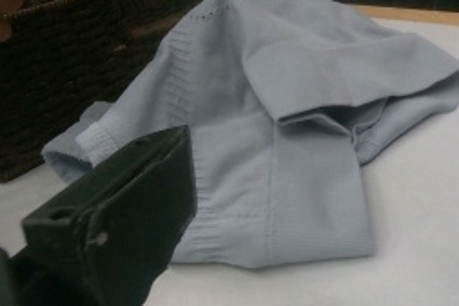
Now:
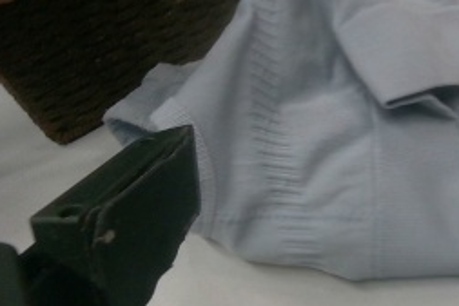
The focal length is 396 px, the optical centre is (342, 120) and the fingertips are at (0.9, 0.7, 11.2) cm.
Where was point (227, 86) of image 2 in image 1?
[145, 111]
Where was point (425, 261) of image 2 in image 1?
[310, 246]
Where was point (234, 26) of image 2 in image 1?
[153, 64]
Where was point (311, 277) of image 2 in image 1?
[218, 271]
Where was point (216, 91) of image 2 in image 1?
[135, 116]
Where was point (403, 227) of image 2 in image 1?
[292, 219]
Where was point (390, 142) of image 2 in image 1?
[287, 153]
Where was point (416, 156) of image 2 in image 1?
[308, 164]
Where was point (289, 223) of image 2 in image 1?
[197, 224]
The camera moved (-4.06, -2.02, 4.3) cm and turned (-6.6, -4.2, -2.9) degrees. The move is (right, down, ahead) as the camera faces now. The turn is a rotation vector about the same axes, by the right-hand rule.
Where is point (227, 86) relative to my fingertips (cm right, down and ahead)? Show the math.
Same point in image 1: (145, 111)
Lens distortion: small
Without the rotation = (145, 111) rotated by (6.6, 4.2, 2.9) degrees = (180, 57)
Parallax in x = 180 - 227 = -47 px
Pixels from centre = 180 - 342 = -162 px
Depth = (focal length * move right - pixels from centre * move ahead) / parallax = (396 * (-4.06) - (-162) * 4.3) / (-47) = (-1607.76 - (-696.6)) / (-47) = -911.16 / (-47) = 19.4 cm
Right of the camera = (x - centre x) * depth / focal length = (227 - 342) * 19.4 / 396 = -5.6 cm
Down from the camera = (y - centre y) * depth / focal length = (86 - 120) * 19.4 / 396 = -1.7 cm
From the fingertips = (right, down, depth) - fingertips = (-5.6, -1.7, 19.4) - (0.9, 0.7, 11.2) = (-6.5, -2.4, 8.2) cm
Would the fingertips close on that exact spot? no
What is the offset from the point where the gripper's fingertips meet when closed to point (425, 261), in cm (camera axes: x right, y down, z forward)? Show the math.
Same point in image 1: (310, 246)
Lens distortion: small
Without the rotation = (310, 246) rotated by (6.6, 4.2, 2.9) degrees = (335, 196)
Parallax in x = 335 - 425 = -90 px
Pixels from centre = 335 - 342 = -7 px
Depth = (focal length * move right - pixels from centre * move ahead) / parallax = (396 * (-4.06) - (-7) * 4.3) / (-90) = (-1607.76 - (-30.1)) / (-90) = -1577.66 / (-90) = 17.5 cm
Right of the camera = (x - centre x) * depth / focal length = (425 - 342) * 17.5 / 396 = 3.7 cm
Down from the camera = (y - centre y) * depth / focal length = (261 - 120) * 17.5 / 396 = 6.2 cm
From the fingertips = (right, down, depth) - fingertips = (3.7, 6.2, 17.5) - (0.9, 0.7, 11.2) = (2.8, 5.5, 6.3) cm
Would the fingertips close on that exact spot? no
